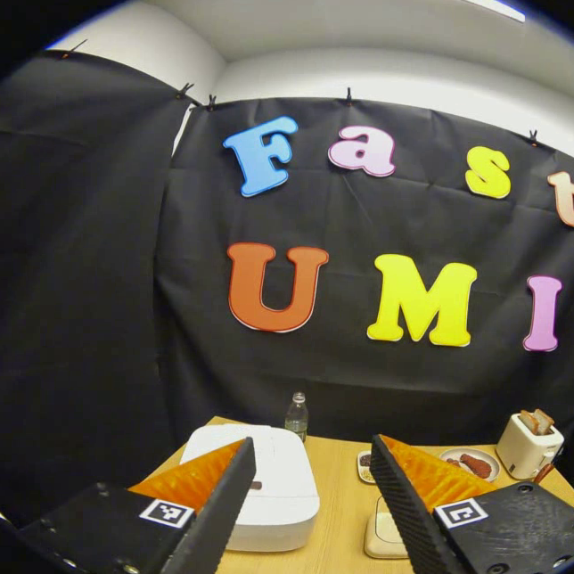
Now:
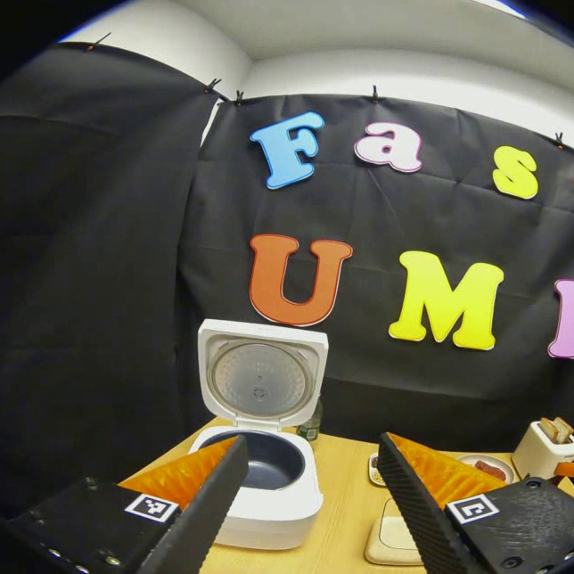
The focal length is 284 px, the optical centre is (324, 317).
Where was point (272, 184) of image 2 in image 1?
[246, 192]
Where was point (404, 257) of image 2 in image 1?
[379, 260]
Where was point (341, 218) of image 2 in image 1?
[317, 224]
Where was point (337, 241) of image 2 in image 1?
[313, 248]
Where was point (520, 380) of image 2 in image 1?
[497, 373]
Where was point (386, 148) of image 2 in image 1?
[359, 152]
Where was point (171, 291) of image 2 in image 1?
[150, 302]
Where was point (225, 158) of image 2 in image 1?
[198, 166]
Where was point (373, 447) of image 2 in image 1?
[362, 447]
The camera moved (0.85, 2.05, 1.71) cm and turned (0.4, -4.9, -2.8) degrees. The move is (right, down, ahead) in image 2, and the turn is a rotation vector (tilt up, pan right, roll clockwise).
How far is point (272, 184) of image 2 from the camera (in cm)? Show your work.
Same point in image 1: (246, 192)
Lens distortion: too large to triangulate
Depth by eye ≈ 81.8 cm
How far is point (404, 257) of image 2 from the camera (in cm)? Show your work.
Same point in image 1: (379, 260)
Lens distortion: too large to triangulate
Depth by eye ≈ 77.1 cm
